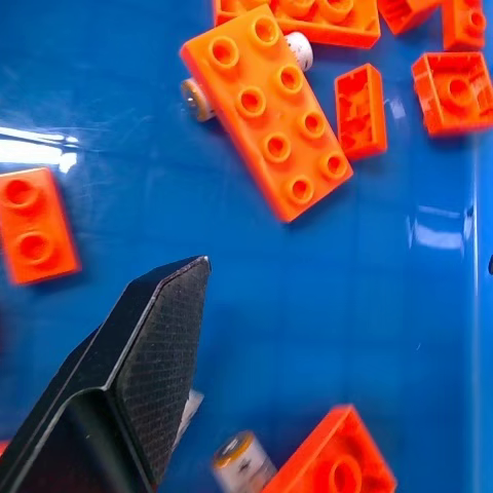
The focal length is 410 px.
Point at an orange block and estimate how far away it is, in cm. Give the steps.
Pixel: (266, 111)
Opposite edges: (222, 26), (314, 203)
Apparent size = √((314 − 222)² + (203 − 26)²) = 199 px
True size ≈ 6.3 cm
Depth = focal length × true size / apparent size = 410 × 6.3 / 199 = 13.0 cm
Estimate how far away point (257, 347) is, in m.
0.136
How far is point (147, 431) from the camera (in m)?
0.065
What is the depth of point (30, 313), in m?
0.115
